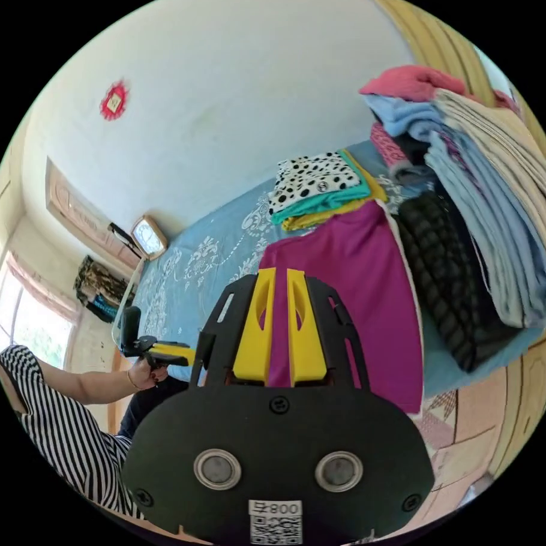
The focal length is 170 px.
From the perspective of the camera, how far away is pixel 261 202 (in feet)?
2.86

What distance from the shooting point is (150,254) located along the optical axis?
1487 millimetres

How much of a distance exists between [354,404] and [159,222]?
173.3 cm

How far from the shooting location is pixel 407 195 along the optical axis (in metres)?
0.40

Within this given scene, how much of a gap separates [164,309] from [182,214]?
0.80 m

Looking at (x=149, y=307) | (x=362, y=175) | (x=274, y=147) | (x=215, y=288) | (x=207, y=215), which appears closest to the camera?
(x=362, y=175)

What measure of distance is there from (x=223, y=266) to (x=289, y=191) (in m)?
0.42

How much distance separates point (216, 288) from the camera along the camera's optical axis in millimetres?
678

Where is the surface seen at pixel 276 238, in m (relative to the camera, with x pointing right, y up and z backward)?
(0.014, 0.131, -0.630)

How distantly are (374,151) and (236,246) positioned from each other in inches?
33.17

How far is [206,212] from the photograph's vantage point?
121.8 centimetres

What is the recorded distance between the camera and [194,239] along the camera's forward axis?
3.631ft

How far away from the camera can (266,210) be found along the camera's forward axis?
79.3 cm

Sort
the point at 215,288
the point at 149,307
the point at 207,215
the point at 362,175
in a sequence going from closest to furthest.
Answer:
1. the point at 362,175
2. the point at 215,288
3. the point at 149,307
4. the point at 207,215

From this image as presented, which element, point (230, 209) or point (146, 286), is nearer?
point (230, 209)

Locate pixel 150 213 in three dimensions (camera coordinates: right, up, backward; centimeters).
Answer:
(-110.0, 52.7, -121.9)

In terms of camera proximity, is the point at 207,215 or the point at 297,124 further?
the point at 207,215

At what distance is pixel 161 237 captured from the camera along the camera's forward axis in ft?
4.33

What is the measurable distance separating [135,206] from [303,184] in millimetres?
1503

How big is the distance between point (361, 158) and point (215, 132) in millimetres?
811

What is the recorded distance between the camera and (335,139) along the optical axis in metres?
0.74

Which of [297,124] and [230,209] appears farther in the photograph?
[230,209]

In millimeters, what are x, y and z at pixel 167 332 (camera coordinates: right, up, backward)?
(-534, -297, -721)
